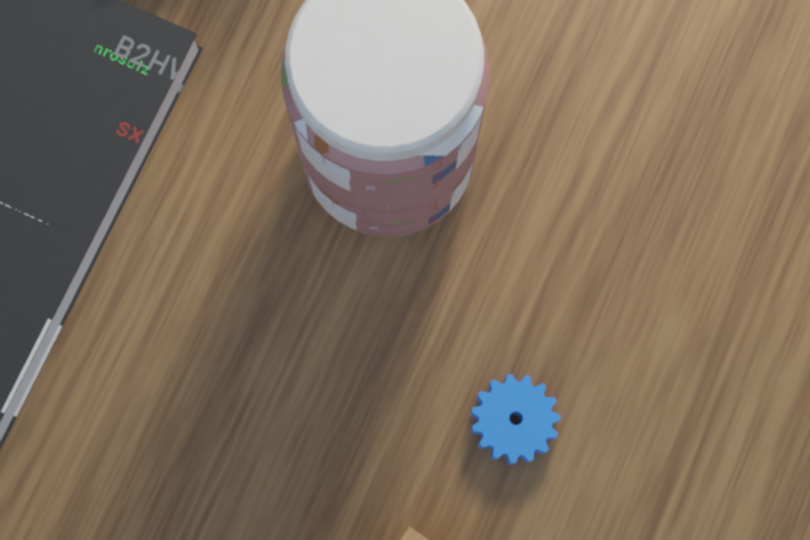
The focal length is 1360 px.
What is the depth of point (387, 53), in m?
0.506
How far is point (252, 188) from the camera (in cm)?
64.2
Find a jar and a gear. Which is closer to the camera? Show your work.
Jar: pixel (386, 108), depth ≈ 50.2 cm
Gear: pixel (527, 412), depth ≈ 60.7 cm
Depths: 50.2 < 60.7
Answer: jar
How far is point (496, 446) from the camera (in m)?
0.604
